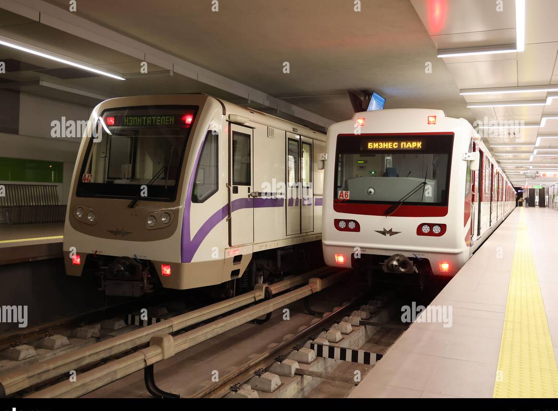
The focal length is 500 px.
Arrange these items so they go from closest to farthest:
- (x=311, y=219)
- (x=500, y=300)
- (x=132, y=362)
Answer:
(x=132, y=362)
(x=500, y=300)
(x=311, y=219)

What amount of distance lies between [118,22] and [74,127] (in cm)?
769

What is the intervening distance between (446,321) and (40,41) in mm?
7745

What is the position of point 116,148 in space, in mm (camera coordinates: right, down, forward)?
(-2137, -750, 6583)

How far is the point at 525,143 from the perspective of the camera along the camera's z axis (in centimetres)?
2019

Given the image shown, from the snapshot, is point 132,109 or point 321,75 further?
point 321,75

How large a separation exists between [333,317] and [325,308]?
1231 mm

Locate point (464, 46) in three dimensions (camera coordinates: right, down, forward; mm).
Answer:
(3014, -2577, 8052)

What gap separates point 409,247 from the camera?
7.16 metres

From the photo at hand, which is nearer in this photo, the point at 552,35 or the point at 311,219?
the point at 552,35

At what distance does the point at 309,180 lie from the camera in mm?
9470

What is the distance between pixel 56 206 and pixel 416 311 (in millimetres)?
10326

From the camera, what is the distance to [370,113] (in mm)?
7656

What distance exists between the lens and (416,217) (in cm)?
711

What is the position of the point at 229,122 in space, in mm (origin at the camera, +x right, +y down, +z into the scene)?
(-655, -1106, 6640)

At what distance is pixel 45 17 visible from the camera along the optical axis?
7249mm

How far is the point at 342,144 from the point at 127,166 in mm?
3202

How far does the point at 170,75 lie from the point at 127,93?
3597 millimetres

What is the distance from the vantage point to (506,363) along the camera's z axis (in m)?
3.64

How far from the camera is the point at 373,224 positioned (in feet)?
24.2

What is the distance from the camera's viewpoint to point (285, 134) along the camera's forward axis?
8349mm
